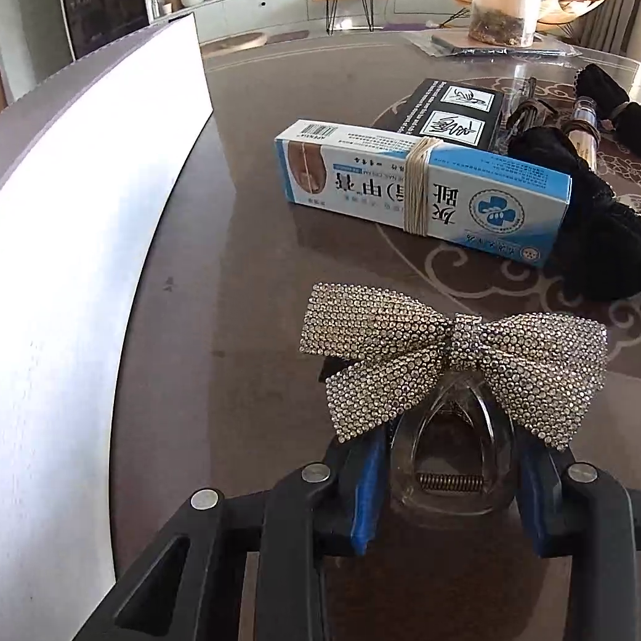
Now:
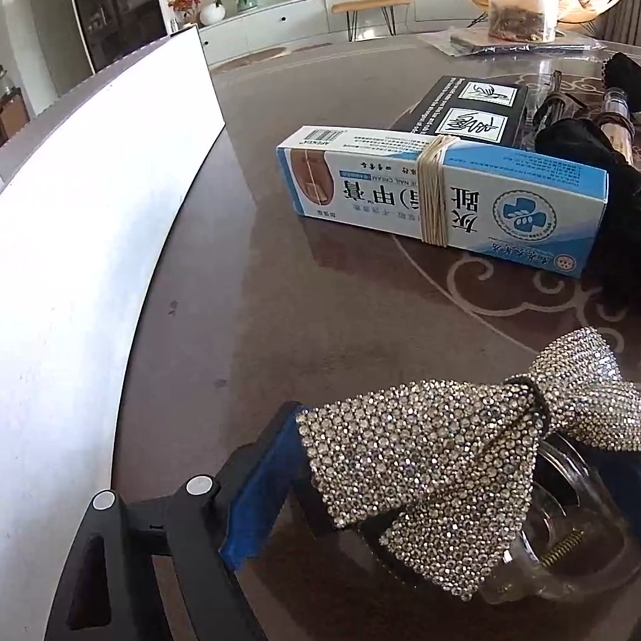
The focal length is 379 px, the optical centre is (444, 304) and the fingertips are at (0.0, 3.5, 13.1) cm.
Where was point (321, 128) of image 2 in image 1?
[315, 123]
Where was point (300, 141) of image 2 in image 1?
[298, 134]
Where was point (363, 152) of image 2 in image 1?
[357, 148]
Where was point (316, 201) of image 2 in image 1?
[308, 189]
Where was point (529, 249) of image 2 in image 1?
[499, 241]
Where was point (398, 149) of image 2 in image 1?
[388, 148]
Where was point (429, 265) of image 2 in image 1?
[409, 252]
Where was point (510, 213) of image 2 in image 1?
[484, 209]
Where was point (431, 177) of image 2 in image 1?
[417, 174]
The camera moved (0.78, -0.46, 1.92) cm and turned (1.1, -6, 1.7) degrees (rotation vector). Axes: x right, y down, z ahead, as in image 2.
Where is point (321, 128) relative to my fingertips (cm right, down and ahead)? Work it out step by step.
Match in image 1: (315, 123)
Lens distortion: too large to triangulate
Depth ≈ 15.7 cm
Right of the camera ≈ -5.8 cm
Down from the camera ≈ -8.3 cm
Offset = (right, down, depth) − fingertips = (-5.8, -8.3, 15.7) − (0.0, 3.5, 13.1) = (-5.8, -11.8, 2.6) cm
Between the fingers? no
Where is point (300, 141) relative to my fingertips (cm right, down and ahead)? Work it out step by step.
Match in image 1: (298, 134)
Lens distortion: too large to triangulate
Depth ≈ 15.0 cm
Right of the camera ≈ -6.4 cm
Down from the camera ≈ -7.3 cm
Offset = (right, down, depth) − fingertips = (-6.4, -7.3, 15.0) − (0.0, 3.5, 13.1) = (-6.4, -10.8, 1.9) cm
Between the fingers? no
